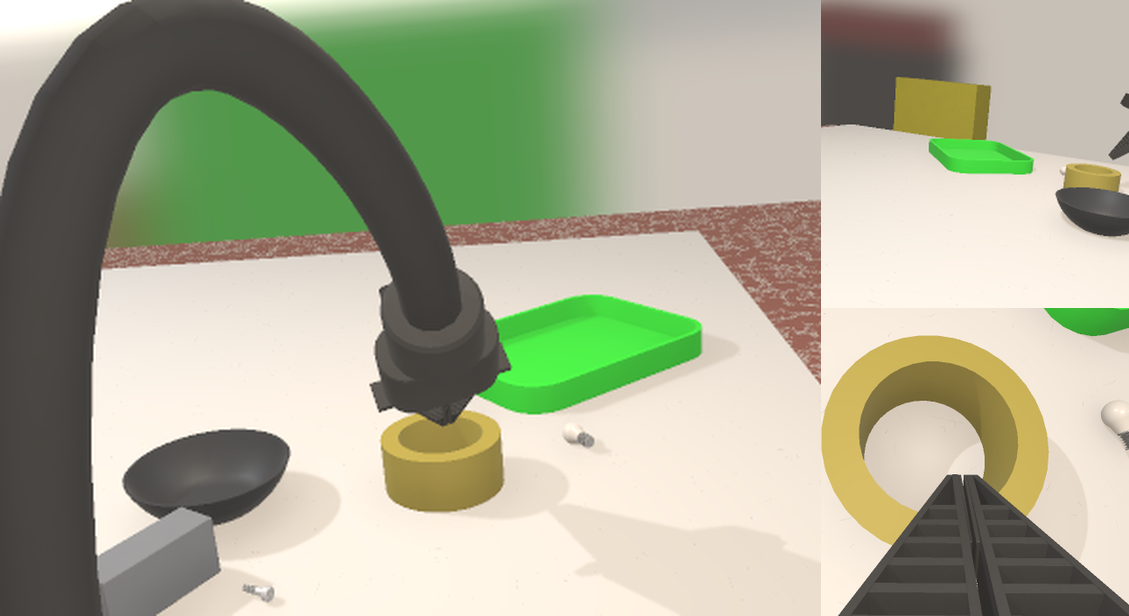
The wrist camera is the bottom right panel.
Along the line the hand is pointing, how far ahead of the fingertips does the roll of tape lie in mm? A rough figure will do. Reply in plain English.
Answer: Close to 83 mm.
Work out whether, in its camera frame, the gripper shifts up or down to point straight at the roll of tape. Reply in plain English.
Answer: Up, in the image.
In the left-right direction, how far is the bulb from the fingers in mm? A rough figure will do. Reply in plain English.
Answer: 118 mm right to line up with the bulb.
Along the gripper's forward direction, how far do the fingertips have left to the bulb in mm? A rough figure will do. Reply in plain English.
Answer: It's 99 mm.
